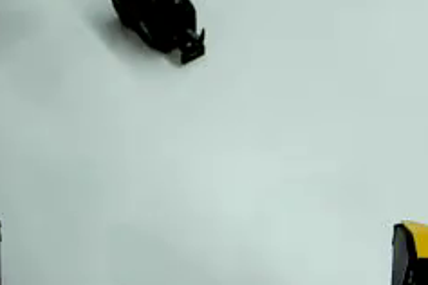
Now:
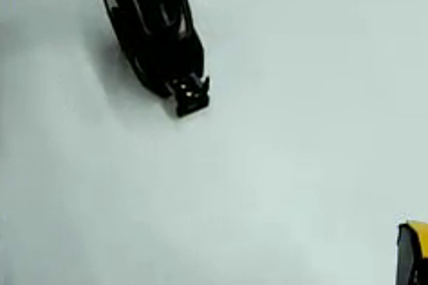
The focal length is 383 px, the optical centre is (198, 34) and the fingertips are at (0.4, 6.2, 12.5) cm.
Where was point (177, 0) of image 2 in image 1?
out of view
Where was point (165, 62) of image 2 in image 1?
[168, 20]
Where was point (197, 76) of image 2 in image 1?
[192, 31]
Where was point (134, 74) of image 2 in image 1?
[139, 37]
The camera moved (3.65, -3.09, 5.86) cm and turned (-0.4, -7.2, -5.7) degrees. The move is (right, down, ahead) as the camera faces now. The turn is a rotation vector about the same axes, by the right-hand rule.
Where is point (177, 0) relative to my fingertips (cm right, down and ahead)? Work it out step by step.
Match in image 1: out of view, so can't triangulate
Depth by eye ≈ 23.7 cm
Right of the camera = (x − centre x) × depth / focal length = (177 − 198) × 23.7 / 383 = -1.3 cm
Down from the camera = (y − centre y) × depth / focal length = (0 − 34) × 23.7 / 383 = -2.1 cm
Offset = (right, down, depth) − fingertips = (-1.3, -2.1, 23.7) − (0.4, 6.2, 12.5) = (-1.7, -8.3, 11.2) cm
Would closing now pinch that exact spot? no
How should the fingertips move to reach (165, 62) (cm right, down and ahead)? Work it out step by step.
Match in image 1: (168, 20)
Lens distortion: small
Without the rotation = (168, 20) rotated by (0.4, 7.2, 5.7) degrees = (218, 17)
Shift in x = 218 − 165 = 53 px
Pixels from centre = 218 − 198 = 20 px
Depth = (focal length × move right − pixels from centre × move ahead) / shift = (383 × 3.65 − 20 × 5.86) / 53 = (1397.95 − 117.2) / 53 = 1280.75 / 53 = 24.2 cm
Right of the camera = (x − centre x) × depth / focal length = (165 − 198) × 24.2 / 383 = -2.1 cm
Down from the camera = (y − centre y) × depth / focal length = (62 − 34) × 24.2 / 383 = 1.8 cm
Offset = (right, down, depth) − fingertips = (-2.1, 1.8, 24.2) − (0.4, 6.2, 12.5) = (-2.5, -4.4, 11.7) cm
Would closing now pinch that exact spot? no
